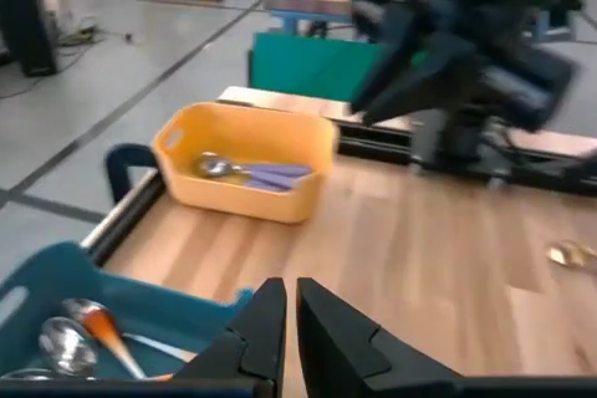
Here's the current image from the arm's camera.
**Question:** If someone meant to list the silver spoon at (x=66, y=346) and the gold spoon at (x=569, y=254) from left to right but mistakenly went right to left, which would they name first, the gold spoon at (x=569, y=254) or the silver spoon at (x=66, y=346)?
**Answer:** the gold spoon

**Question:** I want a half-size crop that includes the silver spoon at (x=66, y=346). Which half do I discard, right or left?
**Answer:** right

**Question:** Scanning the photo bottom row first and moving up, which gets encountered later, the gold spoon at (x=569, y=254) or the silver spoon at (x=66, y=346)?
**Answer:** the gold spoon

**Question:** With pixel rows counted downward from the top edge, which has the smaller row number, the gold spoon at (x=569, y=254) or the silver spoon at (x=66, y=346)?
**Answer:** the gold spoon

